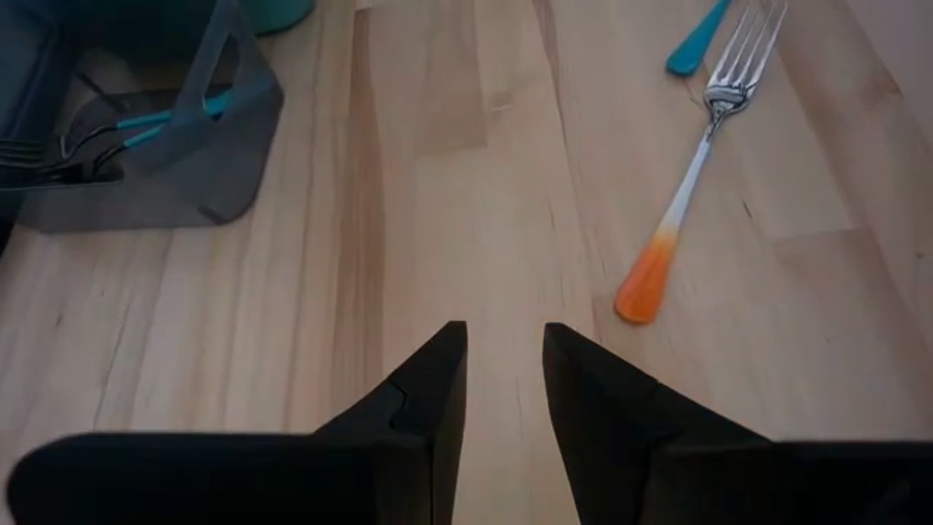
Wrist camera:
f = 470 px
For a straight-on approach to the orange fork near (681, 203), what lateral and vertical repositioning does the gripper need first, in m?
=> right 0.103 m, up 0.001 m
how far ahead along the gripper direction is the orange fork near (681, 203)
[m]
=> 0.154 m
